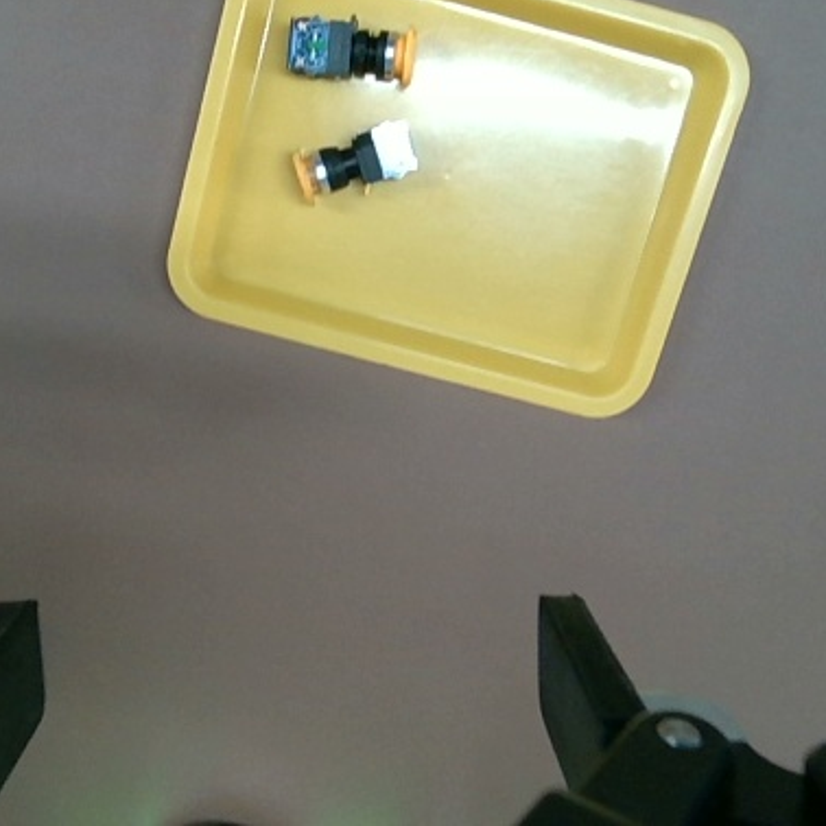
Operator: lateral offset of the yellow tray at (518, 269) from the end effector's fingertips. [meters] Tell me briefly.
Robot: Roughly 0.133 m right.
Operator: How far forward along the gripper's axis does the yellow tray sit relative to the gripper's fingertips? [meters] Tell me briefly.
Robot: 0.421 m ahead.
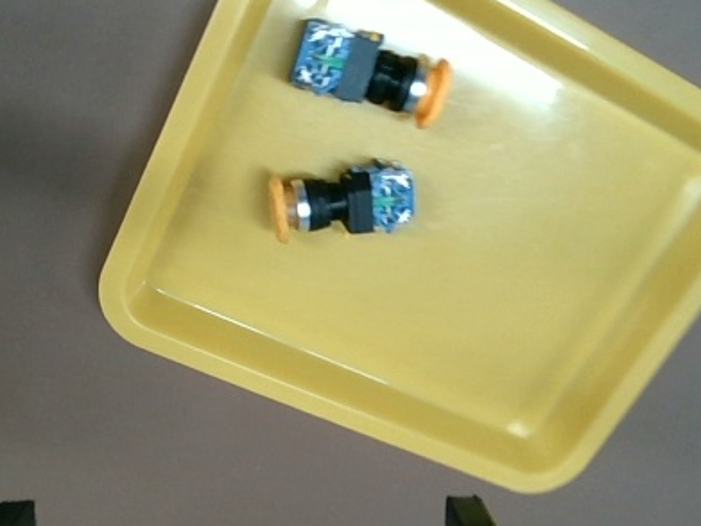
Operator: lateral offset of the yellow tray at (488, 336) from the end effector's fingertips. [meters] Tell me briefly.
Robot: Roughly 0.142 m right.
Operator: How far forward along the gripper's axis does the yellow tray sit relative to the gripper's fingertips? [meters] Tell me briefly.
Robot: 0.276 m ahead.
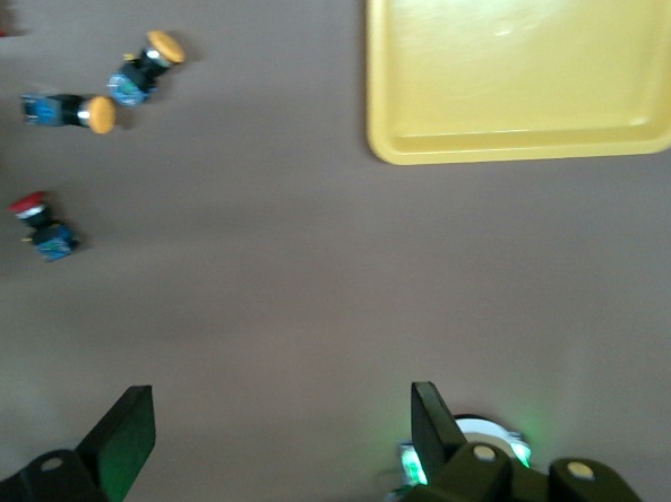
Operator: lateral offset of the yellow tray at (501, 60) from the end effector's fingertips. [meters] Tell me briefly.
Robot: Roughly 0.210 m right.
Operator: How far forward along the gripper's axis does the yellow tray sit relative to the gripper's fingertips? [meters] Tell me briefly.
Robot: 0.308 m ahead.
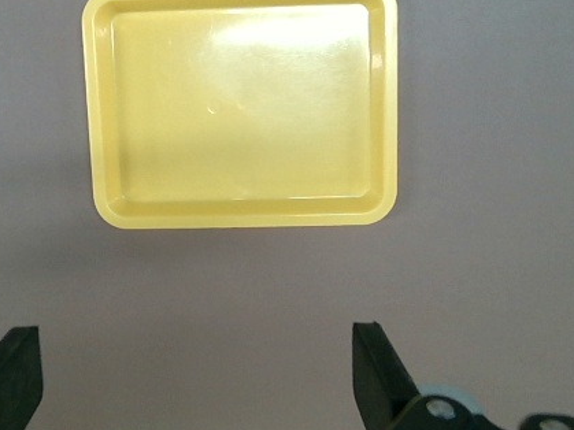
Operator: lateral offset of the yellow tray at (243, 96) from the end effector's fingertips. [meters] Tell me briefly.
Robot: Roughly 0.027 m right.
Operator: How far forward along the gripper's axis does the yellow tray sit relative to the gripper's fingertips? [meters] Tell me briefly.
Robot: 0.436 m ahead.
